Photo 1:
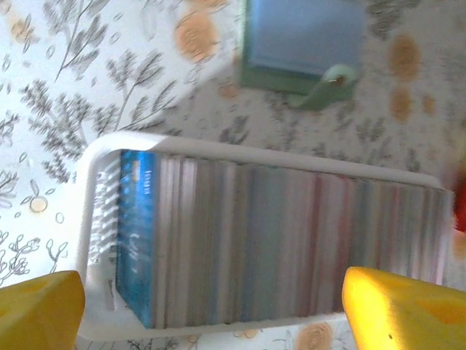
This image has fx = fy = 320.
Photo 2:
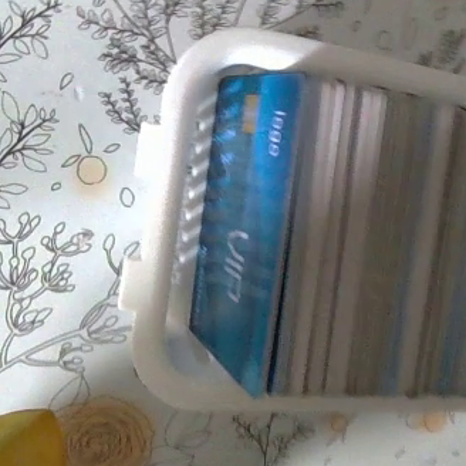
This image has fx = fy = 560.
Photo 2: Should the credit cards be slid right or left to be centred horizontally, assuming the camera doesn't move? left
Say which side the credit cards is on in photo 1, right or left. left
